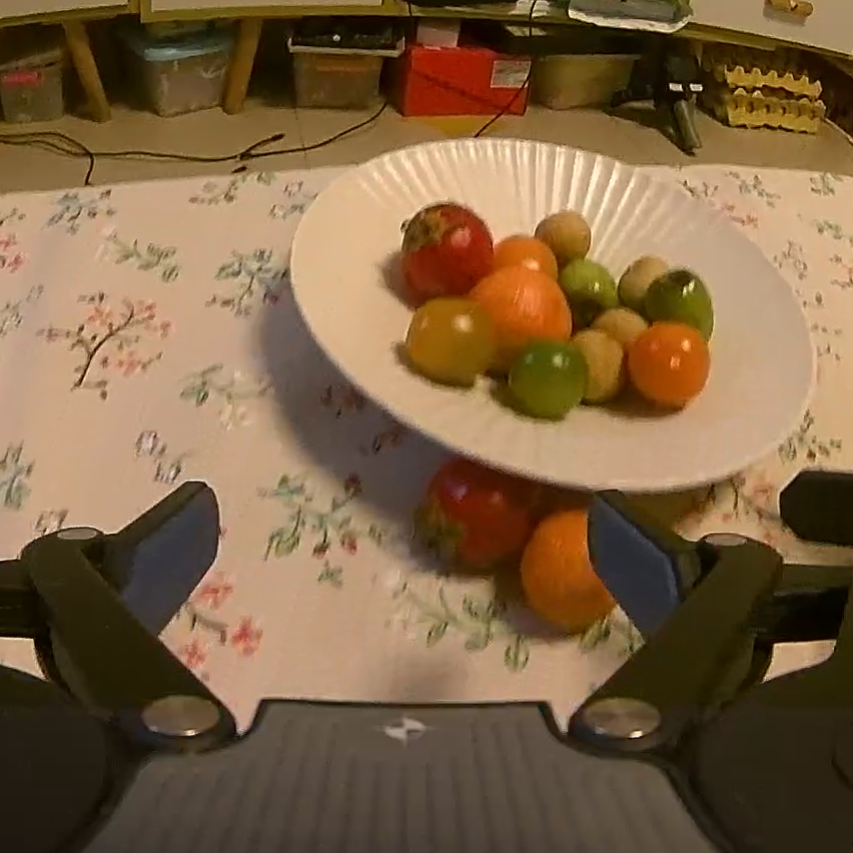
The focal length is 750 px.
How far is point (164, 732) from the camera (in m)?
0.06
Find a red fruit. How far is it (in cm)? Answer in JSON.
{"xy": [445, 236], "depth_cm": 27.6}
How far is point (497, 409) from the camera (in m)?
0.25
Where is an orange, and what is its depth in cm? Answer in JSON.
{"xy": [562, 585], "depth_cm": 19.9}
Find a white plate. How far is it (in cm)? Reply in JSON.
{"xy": [517, 182], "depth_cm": 35.1}
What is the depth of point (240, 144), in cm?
110.1
